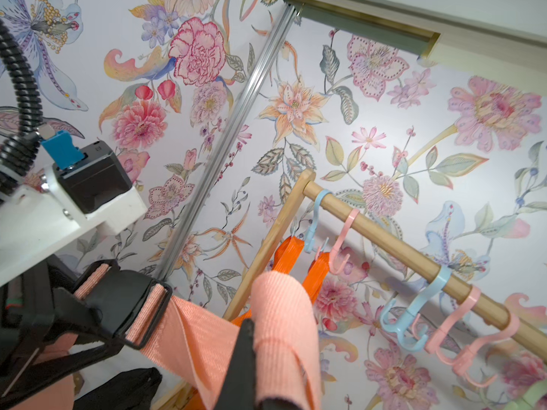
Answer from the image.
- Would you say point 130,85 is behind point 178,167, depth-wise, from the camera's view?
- No.
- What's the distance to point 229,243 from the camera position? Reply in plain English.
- Looks like 82.4 centimeters.
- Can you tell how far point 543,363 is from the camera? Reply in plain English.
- I'd say 55.1 centimeters.
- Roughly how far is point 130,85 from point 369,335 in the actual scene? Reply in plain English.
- Around 77.8 centimeters.
